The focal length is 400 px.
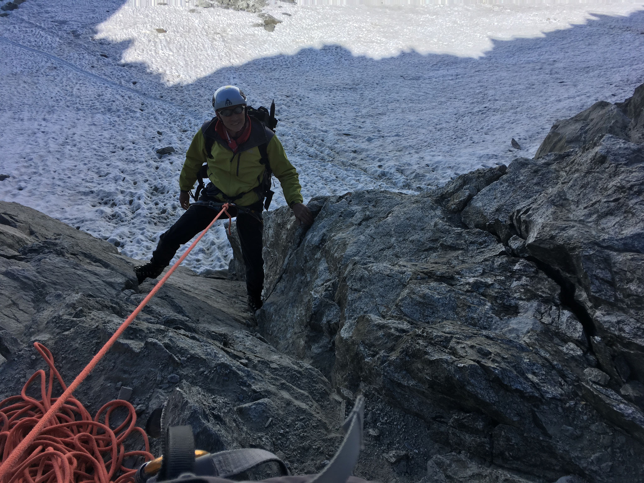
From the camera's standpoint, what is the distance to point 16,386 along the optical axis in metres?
2.55

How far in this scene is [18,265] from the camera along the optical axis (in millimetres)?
3754

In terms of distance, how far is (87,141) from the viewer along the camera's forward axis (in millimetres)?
11180

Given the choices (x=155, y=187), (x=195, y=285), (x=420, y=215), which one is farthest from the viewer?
(x=155, y=187)

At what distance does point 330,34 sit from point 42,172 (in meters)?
15.5

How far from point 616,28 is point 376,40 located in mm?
10254

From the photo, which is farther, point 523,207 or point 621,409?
point 523,207

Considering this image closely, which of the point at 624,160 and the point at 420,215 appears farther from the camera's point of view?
the point at 420,215

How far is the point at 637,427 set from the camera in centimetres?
200

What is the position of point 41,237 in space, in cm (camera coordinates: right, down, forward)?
(-366, -5, 526)

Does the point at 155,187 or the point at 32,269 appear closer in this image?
the point at 32,269

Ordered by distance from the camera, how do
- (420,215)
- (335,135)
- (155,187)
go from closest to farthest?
(420,215) < (155,187) < (335,135)

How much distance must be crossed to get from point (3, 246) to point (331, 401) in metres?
3.77

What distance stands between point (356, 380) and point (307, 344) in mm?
898

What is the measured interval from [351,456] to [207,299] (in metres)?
4.34

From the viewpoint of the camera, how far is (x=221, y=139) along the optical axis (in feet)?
14.5

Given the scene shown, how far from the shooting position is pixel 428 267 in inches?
138

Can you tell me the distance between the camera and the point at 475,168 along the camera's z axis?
368 inches

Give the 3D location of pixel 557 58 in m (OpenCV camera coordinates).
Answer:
(8.98, -6.97, 15.34)

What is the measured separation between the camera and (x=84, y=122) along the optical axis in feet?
39.4

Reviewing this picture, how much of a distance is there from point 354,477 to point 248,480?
56cm

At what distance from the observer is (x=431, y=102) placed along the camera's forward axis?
1405 cm

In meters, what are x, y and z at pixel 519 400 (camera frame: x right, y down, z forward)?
(1.13, 0.90, 2.29)
